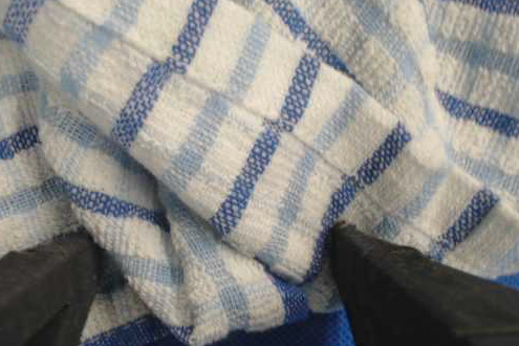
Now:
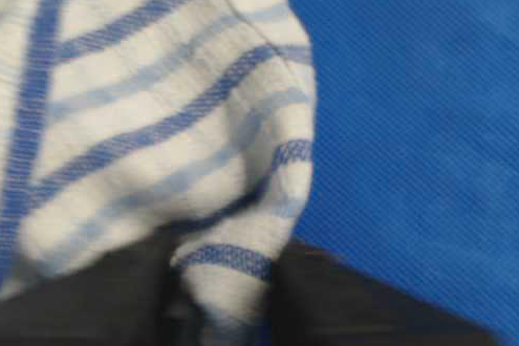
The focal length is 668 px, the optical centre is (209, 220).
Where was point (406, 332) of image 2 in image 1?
on the gripper
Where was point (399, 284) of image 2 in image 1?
on the gripper
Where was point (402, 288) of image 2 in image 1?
on the gripper
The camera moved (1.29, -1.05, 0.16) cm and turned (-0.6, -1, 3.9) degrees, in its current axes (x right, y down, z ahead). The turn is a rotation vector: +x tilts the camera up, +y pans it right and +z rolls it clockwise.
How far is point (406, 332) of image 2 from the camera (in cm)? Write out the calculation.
Same point in image 1: it moves with the camera, so can't triangulate
Depth ~ 9.8 cm
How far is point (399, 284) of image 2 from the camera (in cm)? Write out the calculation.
Same point in image 1: it moves with the camera, so can't triangulate
Depth ~ 11.6 cm
